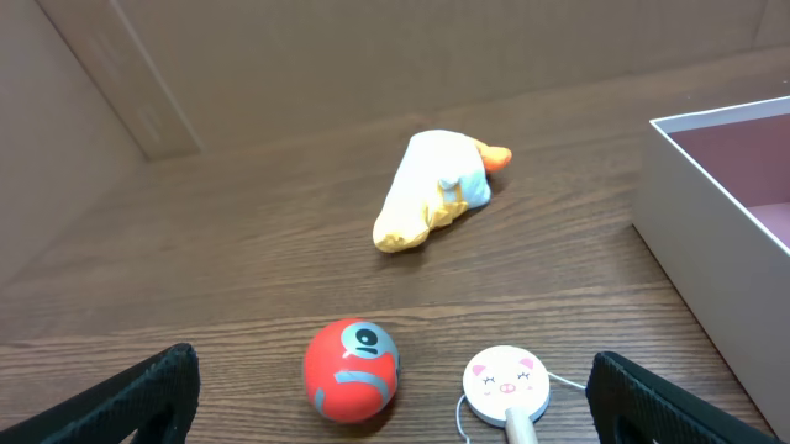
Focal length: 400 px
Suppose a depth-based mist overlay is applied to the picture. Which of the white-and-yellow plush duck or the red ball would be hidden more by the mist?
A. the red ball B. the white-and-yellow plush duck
B. the white-and-yellow plush duck
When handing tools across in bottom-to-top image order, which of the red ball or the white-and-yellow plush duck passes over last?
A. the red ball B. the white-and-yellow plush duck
B. the white-and-yellow plush duck
